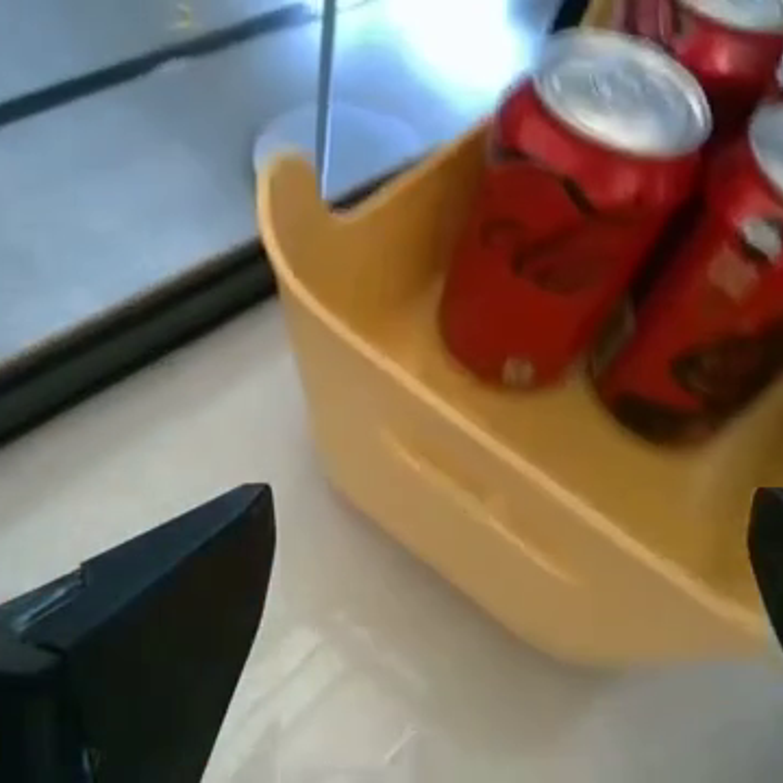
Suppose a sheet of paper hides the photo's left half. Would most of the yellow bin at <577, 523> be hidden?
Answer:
no
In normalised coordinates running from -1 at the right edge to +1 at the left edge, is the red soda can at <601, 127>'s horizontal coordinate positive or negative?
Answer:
negative
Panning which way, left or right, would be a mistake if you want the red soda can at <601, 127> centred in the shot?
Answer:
left
